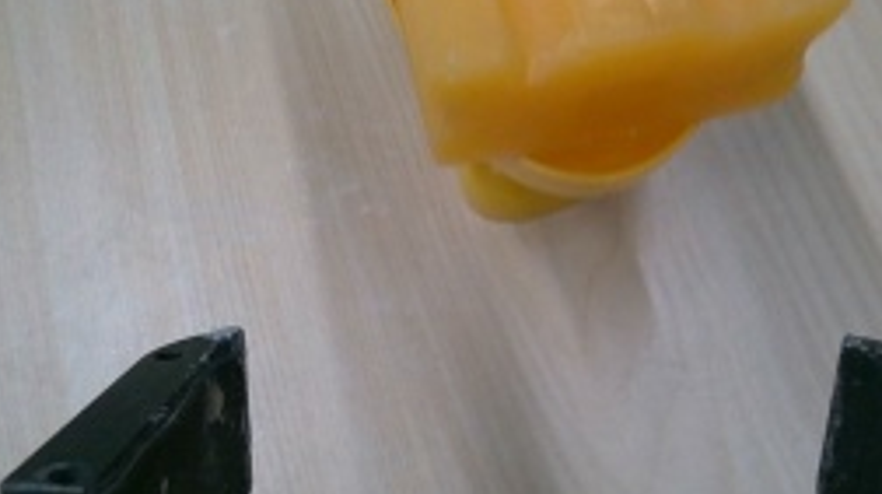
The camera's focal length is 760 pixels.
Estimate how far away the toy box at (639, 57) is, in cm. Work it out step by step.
Physical size ≈ 6.6 cm
Endpoints: (411, 57), (803, 57)
Size in the image = 803 - 411 = 392 px
Depth = focal length · physical size / size in the image = 760 · 6.6 / 392 = 12.8 cm
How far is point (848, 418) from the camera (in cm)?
9.1
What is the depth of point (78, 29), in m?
0.228
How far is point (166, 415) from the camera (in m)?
0.075
